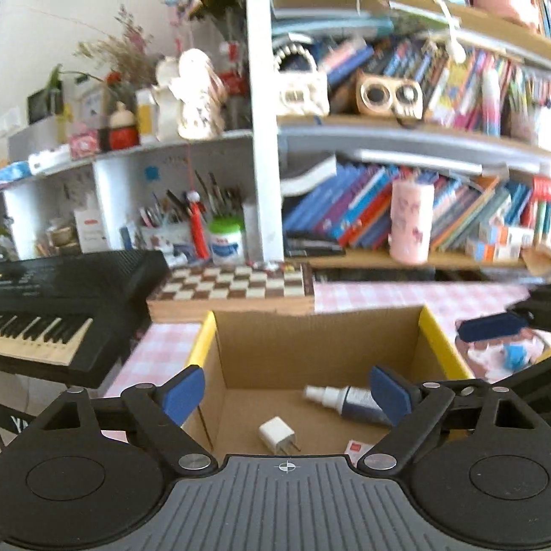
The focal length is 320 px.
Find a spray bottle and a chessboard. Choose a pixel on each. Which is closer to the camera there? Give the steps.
Spray bottle: pixel (347, 403), depth: about 31.4 cm
Chessboard: pixel (232, 288), depth: about 52.6 cm
Depths: 31.4 < 52.6
Closer: spray bottle
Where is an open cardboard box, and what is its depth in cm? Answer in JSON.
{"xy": [317, 339], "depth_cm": 33.4}
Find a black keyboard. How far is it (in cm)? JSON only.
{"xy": [33, 314], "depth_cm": 50.0}
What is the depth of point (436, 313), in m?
0.515
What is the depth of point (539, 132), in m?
0.447
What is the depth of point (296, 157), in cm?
76.4
